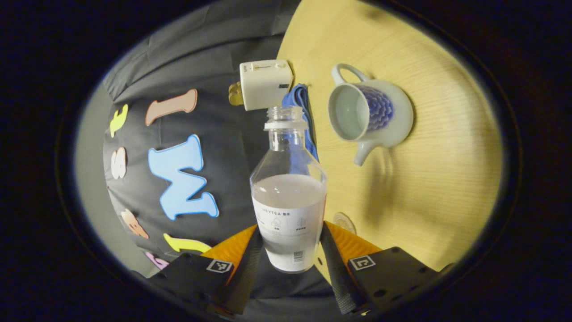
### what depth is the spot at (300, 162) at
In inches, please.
3.9 in.

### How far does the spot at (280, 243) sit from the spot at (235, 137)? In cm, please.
50.3 cm.

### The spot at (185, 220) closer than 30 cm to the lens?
Nope.

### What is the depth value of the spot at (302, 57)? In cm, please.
28.2 cm.

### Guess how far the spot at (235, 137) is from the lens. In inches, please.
20.7 in.

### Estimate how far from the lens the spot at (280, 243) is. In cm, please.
10.4 cm.

